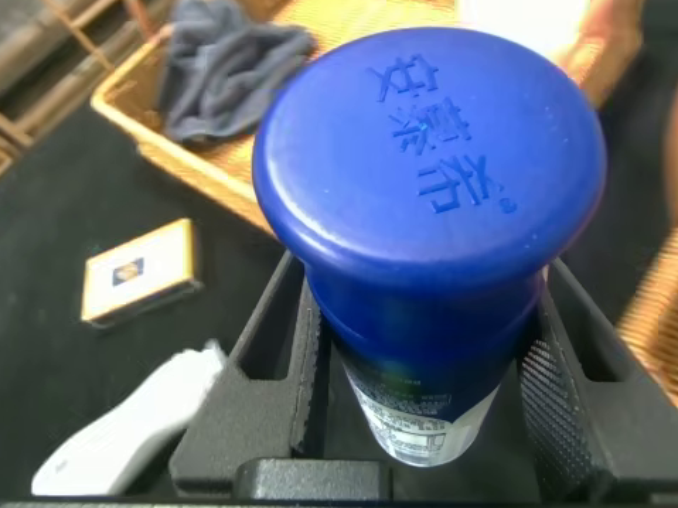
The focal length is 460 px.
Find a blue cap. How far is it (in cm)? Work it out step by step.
Pixel: (429, 145)
Endpoints: (254, 160), (603, 160)
Size in pixels = 603 - 254 = 349 px
Real size ≈ 5.2 cm
Distance from the camera = focal length × real size / size in pixels = 460 × 5.2 / 349 = 6.9 cm
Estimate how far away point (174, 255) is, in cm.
37.0
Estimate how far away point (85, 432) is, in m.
0.291
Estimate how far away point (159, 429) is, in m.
0.285
